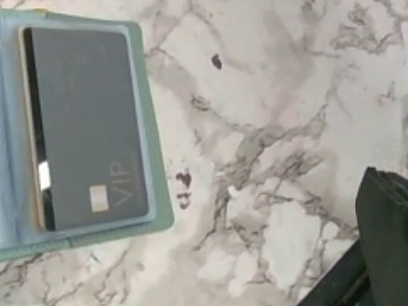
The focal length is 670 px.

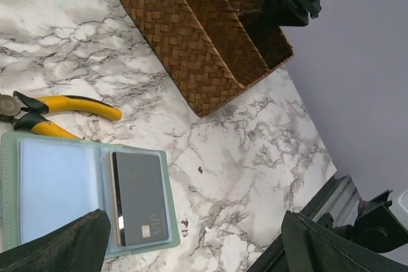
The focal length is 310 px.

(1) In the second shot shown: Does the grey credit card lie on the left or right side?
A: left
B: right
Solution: A
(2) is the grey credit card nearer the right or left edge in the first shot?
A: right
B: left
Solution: B
